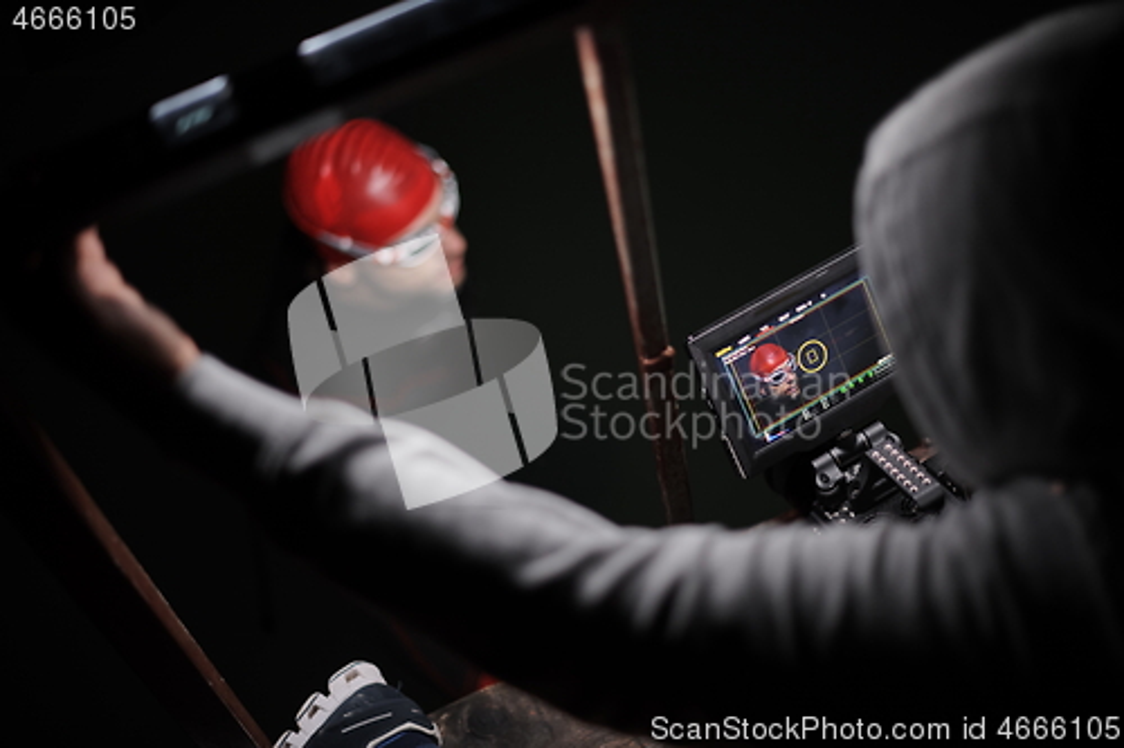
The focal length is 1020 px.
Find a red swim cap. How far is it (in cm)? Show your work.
Pixel: (358, 183)
Endpoints: (286, 187), (437, 178)
Apparent size = sqrt((437 - 286)^2 + (187 - 178)^2) = 151 px
Actual size ≈ 20.0 cm
Distance from the camera = focal length * actual size / apparent size = 1020 * 20.0 / 151 = 135.1 cm
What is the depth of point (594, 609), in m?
0.598
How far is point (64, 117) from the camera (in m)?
1.280
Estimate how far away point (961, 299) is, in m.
0.553
